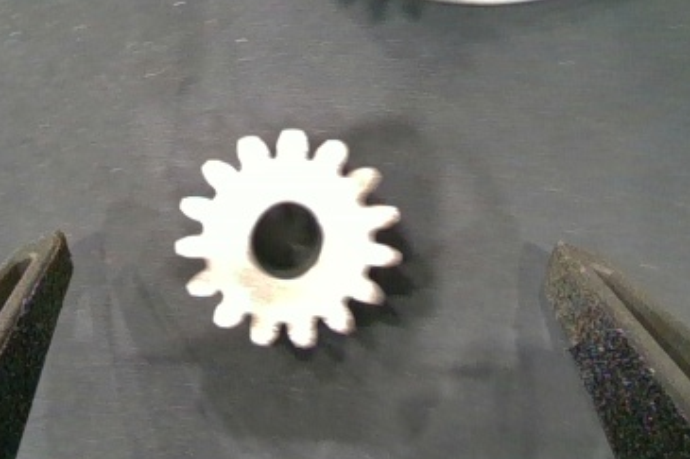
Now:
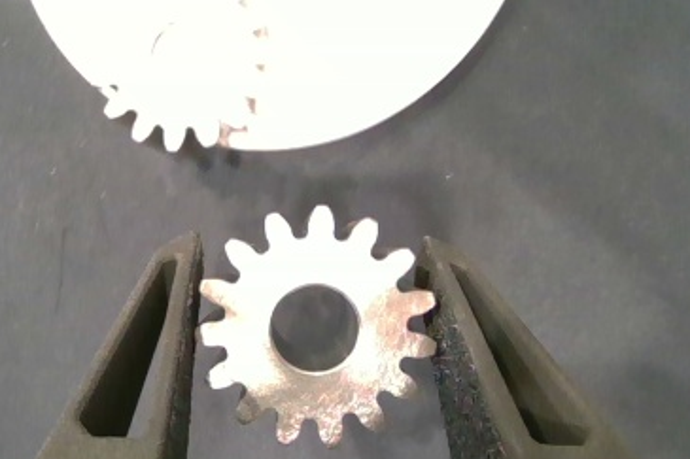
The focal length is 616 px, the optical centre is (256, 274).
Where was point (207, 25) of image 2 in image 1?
out of view
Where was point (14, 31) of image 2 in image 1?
out of view
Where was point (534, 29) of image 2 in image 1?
out of view
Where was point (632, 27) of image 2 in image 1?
out of view
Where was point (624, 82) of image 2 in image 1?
out of view
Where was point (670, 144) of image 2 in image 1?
out of view
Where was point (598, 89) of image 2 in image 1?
out of view
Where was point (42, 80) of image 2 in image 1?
out of view
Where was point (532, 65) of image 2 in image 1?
out of view
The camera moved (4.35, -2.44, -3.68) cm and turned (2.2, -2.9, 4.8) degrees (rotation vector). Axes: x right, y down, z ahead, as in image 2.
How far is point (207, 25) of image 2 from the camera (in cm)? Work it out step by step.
Same point in image 1: out of view, so can't triangulate
Depth: about 16.3 cm
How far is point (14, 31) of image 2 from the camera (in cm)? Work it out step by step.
Same point in image 1: out of view, so can't triangulate
Depth: about 17.5 cm
